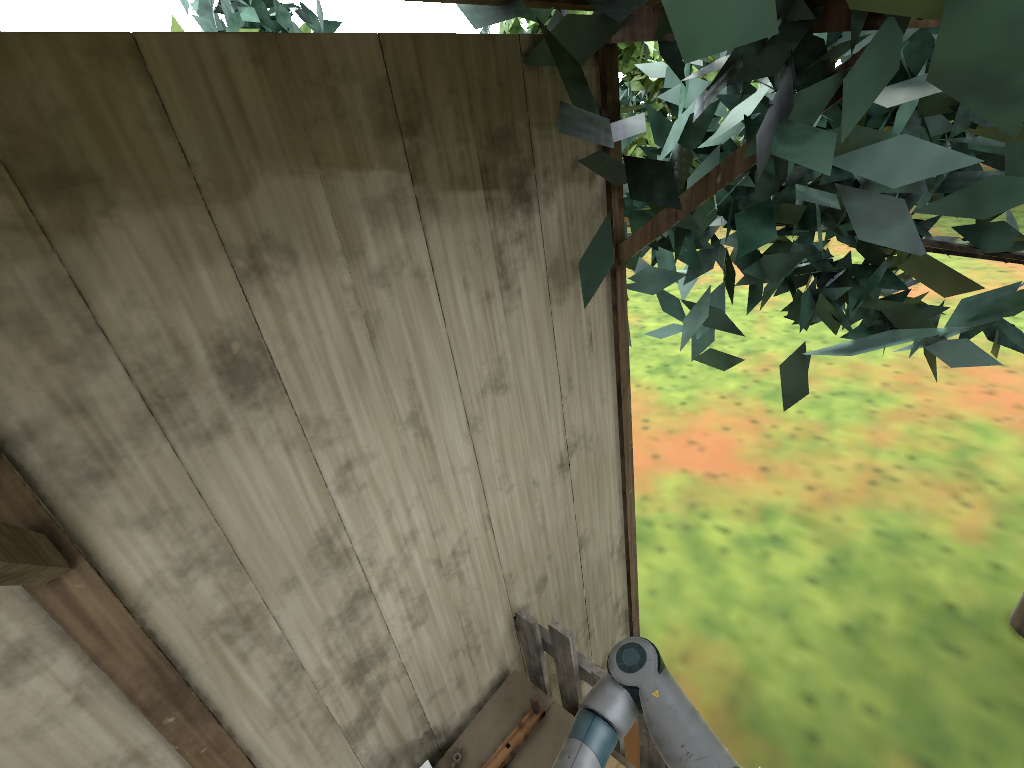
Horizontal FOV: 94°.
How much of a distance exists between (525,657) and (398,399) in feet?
3.28

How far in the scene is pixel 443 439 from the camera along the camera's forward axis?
1074mm

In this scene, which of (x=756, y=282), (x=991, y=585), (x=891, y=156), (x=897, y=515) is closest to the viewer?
(x=891, y=156)

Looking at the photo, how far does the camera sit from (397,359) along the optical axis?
93.4 centimetres

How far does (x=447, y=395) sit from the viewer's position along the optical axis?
1053 millimetres

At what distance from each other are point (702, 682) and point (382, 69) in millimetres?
2497

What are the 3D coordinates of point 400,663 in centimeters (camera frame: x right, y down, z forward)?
(-26.4, 66.1, 113.2)

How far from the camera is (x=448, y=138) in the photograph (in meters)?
0.91

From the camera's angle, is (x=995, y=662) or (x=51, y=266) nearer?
(x=51, y=266)

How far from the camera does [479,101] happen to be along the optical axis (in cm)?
94.2

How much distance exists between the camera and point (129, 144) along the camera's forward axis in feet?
1.90

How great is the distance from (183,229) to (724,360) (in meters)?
1.50

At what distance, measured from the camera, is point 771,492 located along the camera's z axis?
3.03m

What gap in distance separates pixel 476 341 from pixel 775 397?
3634 millimetres

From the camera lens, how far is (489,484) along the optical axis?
1226 mm

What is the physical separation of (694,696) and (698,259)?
1836 millimetres

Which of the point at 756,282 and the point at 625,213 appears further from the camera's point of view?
the point at 625,213

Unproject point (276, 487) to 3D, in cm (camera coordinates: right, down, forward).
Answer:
(-39.9, 17.5, 81.1)

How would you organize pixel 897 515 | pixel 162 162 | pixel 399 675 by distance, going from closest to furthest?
1. pixel 162 162
2. pixel 399 675
3. pixel 897 515

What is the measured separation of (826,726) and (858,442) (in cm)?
205.3

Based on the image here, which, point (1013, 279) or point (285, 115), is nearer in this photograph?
point (285, 115)

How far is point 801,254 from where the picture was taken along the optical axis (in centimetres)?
144.6

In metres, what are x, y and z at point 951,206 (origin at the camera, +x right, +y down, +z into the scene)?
(0.902, -0.364, 0.983)
